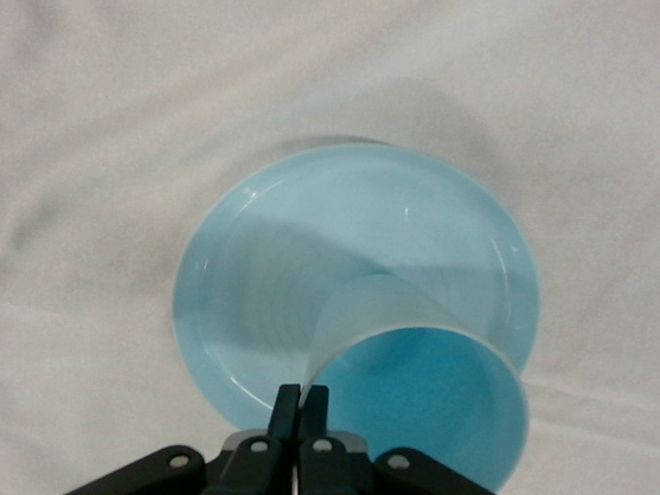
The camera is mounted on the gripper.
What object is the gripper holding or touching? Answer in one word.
Cup
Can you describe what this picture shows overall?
A black gripper is at the rim of a blue cup, which is over a light blue plate. The plate rests on a pale, slightly wrinkled cloth.
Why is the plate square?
The plate is actually round, not square.
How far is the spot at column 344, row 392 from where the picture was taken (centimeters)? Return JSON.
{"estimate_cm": 22.2}
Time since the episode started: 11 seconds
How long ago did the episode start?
11 seconds ago
